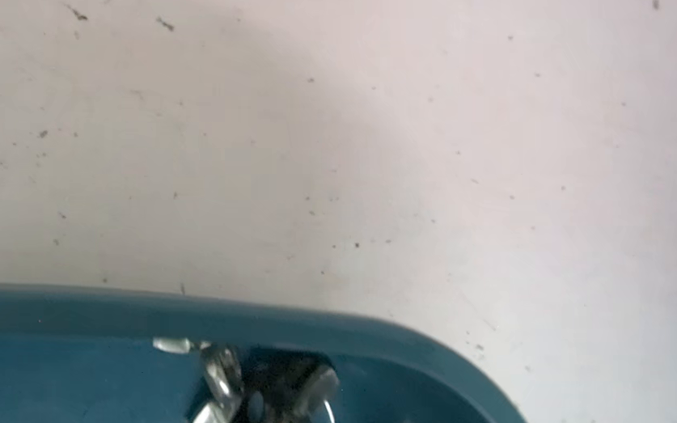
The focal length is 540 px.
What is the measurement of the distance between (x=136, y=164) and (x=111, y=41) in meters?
0.031

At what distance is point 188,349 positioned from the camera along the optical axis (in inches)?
5.60

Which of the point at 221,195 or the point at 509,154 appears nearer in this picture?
the point at 221,195

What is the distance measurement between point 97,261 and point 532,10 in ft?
0.506

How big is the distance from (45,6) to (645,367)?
0.222m

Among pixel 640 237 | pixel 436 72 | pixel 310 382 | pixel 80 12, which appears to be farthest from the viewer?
pixel 640 237

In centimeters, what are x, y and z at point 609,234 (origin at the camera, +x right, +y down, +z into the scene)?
(8.7, 0.7, 20.9)

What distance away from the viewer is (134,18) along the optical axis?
135mm

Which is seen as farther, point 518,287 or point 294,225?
point 518,287

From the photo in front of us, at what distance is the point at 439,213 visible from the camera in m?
0.180

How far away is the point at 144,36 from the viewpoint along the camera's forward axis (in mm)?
137

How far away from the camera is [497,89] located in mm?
186

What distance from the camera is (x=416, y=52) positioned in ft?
0.568

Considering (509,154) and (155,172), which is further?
(509,154)

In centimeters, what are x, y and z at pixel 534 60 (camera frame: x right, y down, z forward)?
(6.0, -4.6, 19.2)

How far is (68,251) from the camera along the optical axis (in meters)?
0.131

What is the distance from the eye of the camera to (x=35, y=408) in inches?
5.01

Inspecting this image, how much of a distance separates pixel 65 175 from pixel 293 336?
0.080m

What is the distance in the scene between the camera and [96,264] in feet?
0.442

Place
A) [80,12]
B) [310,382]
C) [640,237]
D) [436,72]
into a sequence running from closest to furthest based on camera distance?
[80,12]
[310,382]
[436,72]
[640,237]

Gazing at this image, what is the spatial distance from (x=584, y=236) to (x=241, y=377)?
0.408ft

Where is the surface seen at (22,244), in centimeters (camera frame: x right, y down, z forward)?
(-8.1, 0.8, 12.6)

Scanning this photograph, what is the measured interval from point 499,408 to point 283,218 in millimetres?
73
